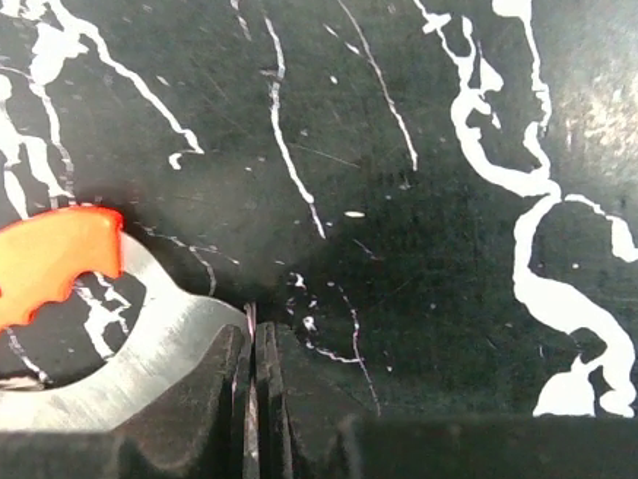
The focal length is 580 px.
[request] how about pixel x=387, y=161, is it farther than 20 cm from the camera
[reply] no
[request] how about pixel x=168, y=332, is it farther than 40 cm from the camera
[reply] no
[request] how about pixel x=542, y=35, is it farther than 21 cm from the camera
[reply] no
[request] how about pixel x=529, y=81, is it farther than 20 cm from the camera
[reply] no
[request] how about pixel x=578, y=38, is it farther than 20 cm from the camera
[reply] no
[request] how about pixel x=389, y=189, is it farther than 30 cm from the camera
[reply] no
